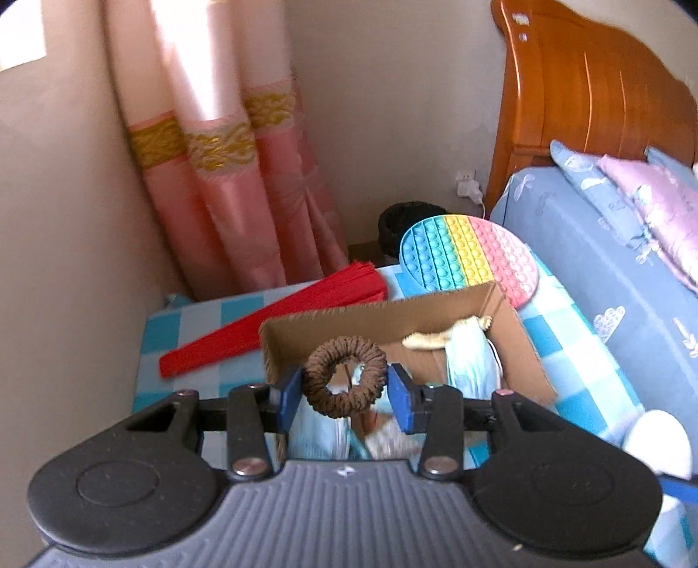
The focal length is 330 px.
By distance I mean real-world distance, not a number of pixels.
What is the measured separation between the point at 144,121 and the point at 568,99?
115.1 centimetres

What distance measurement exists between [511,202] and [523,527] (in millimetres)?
1063

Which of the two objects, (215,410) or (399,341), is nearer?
(215,410)

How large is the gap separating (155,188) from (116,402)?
0.970 ft

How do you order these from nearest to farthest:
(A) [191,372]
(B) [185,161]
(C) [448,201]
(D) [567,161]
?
(A) [191,372], (B) [185,161], (D) [567,161], (C) [448,201]

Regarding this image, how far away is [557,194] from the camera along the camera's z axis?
2.521ft

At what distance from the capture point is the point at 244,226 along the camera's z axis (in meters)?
0.40

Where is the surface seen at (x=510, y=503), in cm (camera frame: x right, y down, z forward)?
(3.1, 3.9, 4.5)

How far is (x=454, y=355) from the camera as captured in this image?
273 millimetres

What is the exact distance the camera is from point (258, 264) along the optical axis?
44.7 centimetres

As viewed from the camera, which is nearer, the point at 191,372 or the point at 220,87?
the point at 220,87

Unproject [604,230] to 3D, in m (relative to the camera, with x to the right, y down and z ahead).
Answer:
(0.698, -0.167, 0.650)

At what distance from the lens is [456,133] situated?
96.7 cm

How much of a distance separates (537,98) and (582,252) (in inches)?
19.38

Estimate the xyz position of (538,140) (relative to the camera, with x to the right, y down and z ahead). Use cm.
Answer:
(61.7, -48.4, 81.1)

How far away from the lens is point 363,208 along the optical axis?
43.92 inches

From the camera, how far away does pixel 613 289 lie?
22.25 inches

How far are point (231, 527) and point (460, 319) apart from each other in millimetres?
310

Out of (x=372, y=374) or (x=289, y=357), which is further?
(x=289, y=357)

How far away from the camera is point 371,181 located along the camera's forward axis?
3.433 feet

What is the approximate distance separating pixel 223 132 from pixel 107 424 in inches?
12.62

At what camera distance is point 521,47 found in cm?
64.0

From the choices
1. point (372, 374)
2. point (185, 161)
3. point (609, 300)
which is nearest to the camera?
point (372, 374)
